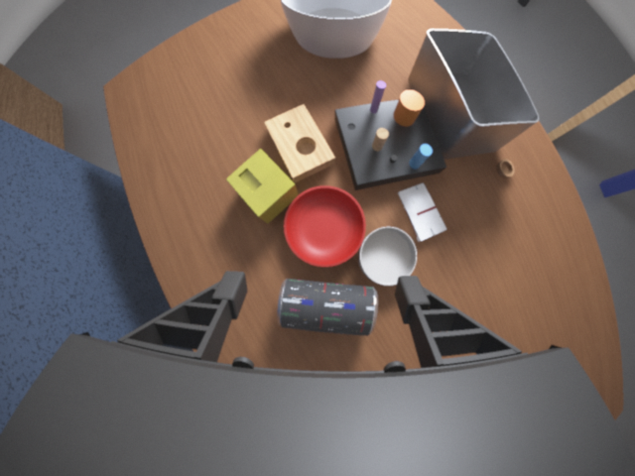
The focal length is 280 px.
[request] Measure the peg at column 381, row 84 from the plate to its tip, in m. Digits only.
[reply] 0.07
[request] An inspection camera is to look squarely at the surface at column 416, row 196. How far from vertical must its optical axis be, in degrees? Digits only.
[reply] 9
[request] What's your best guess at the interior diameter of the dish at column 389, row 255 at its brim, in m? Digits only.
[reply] 0.08
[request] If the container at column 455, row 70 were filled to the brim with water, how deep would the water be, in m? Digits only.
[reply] 0.12
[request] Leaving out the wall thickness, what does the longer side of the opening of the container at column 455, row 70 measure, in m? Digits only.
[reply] 0.17
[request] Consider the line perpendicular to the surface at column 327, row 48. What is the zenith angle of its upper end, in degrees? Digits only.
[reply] 78
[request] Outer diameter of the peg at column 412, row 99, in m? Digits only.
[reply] 0.03
